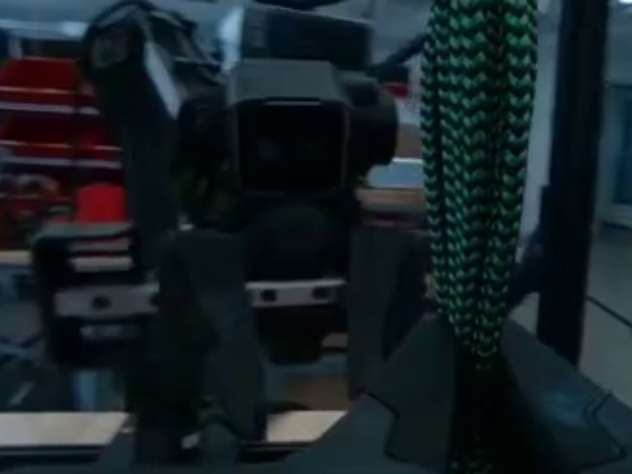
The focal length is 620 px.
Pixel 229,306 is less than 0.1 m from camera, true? No.
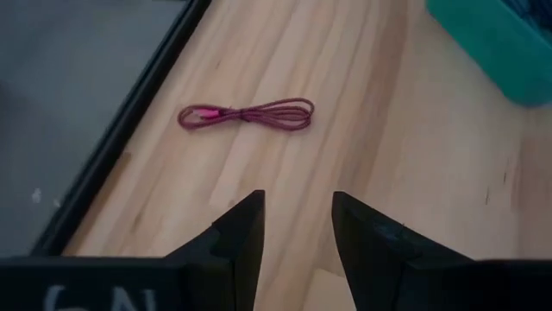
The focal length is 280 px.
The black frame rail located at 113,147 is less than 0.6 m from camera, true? Yes.
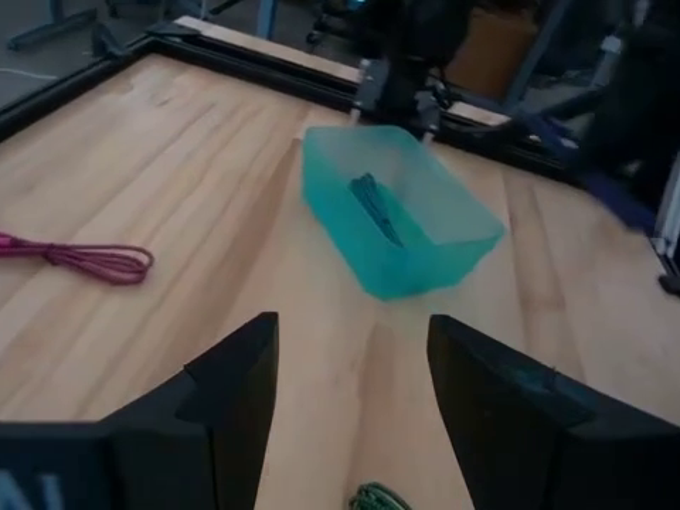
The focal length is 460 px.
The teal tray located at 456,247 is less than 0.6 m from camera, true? Yes.
